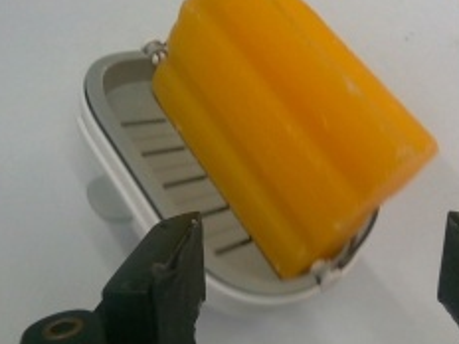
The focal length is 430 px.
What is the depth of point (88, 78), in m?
0.171
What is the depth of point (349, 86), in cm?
14.0
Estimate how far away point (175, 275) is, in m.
0.078
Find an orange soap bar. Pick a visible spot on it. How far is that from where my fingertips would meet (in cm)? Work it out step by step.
Where the fingertips would meet: at (320, 244), depth ~ 11.2 cm
Orange soap bar: at (309, 145), depth ~ 14.7 cm
Ahead = object depth - fingertip depth = 14.7 - 11.2 = 3.5 cm
Right of the fingertips ~ -0.1 cm
Down from the fingertips ~ -3.2 cm
Distance = sqrt(ahead**2 + right**2 + down**2) = sqrt(3.5**2 + (-0.1)**2 + (-3.2)**2) = 4.7 cm
